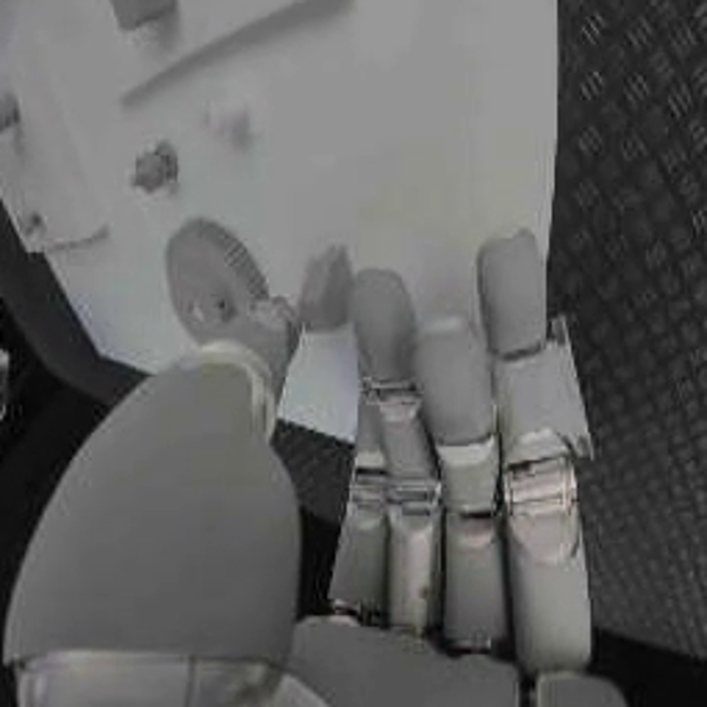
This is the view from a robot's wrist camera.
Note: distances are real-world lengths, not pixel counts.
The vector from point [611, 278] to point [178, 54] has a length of 15.5 centimetres.
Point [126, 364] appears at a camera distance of 32.4 centimetres.
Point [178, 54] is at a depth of 11.2 centimetres.
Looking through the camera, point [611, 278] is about 10.4 centimetres away.
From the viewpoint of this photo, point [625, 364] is 11.4 centimetres away.
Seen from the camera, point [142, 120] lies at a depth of 14.3 centimetres.
